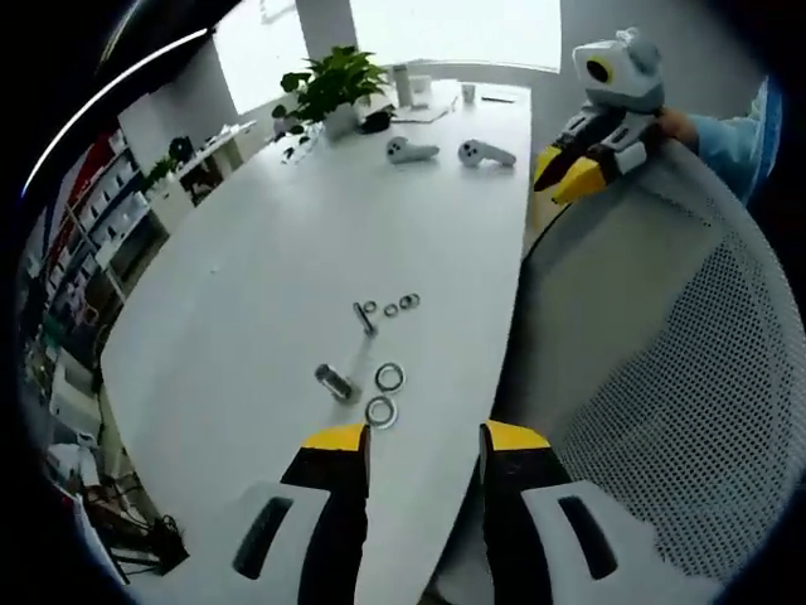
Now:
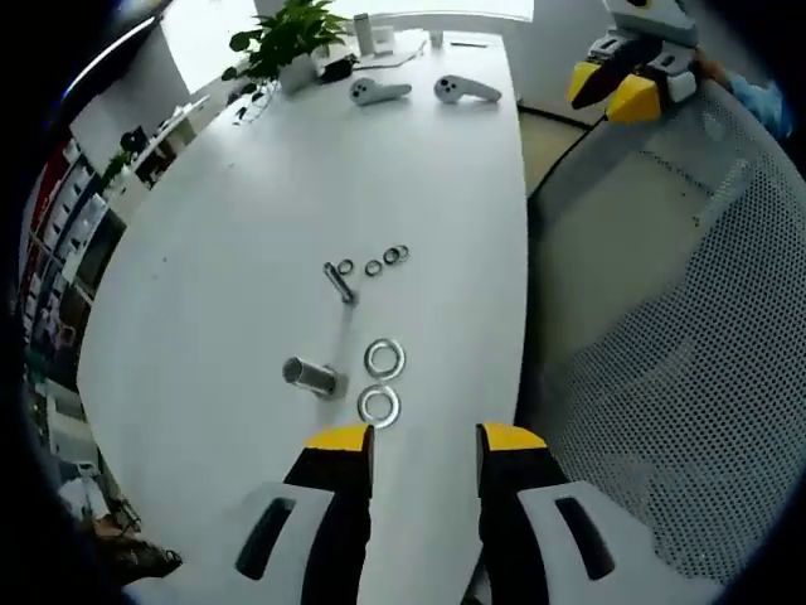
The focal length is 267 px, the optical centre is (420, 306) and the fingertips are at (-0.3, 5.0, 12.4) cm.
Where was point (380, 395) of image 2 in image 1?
[384, 404]
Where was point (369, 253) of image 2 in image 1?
[388, 298]
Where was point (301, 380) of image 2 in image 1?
[328, 381]
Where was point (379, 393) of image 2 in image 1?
[383, 403]
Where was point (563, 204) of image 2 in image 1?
[551, 262]
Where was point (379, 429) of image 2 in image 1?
[380, 430]
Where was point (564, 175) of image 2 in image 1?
[555, 236]
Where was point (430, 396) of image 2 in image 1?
[422, 409]
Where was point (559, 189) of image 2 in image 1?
[549, 248]
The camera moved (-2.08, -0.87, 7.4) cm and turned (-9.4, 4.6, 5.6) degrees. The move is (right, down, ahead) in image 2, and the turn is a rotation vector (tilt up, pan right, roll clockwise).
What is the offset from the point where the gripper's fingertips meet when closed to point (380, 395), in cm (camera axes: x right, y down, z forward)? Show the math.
In image 1: (384, 404)
Lens distortion: too large to triangulate
Depth: about 21.6 cm
Right of the camera: about -3.3 cm
Down from the camera: about 7.5 cm
Offset = (right, down, depth) - fingertips = (-3.3, 7.5, 21.6) - (-0.3, 5.0, 12.4) = (-3.0, 2.5, 9.2) cm
Is that point where the fingertips would close? no
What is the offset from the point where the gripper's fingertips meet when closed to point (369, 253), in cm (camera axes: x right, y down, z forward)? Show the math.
In image 1: (388, 298)
Lens distortion: small
With the camera's turn undone = (388, 298) rotated by (9.4, -4.6, -5.6) degrees = (362, 258)
Parallax in x = 362 - 369 = -7 px, too small to triangulate
Depth: about 27.3 cm
Right of the camera = (x - centre x) * depth / focal length = (369 - 420) * 27.3 / 267 = -5.2 cm
Down from the camera = (y - centre y) * depth / focal length = (253 - 306) * 27.3 / 267 = -5.4 cm
Offset = (right, down, depth) - fingertips = (-5.2, -5.4, 27.3) - (-0.3, 5.0, 12.4) = (-4.9, -10.4, 14.9) cm
Is that point where the fingertips would close? no
